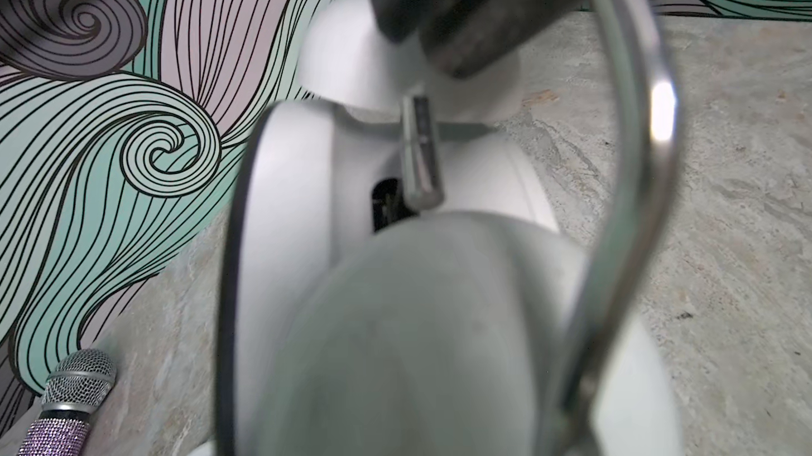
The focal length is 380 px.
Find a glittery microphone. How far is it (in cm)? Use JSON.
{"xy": [80, 384], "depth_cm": 34.1}
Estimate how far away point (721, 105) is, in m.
0.321
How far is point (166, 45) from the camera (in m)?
0.425
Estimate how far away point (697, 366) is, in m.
0.225
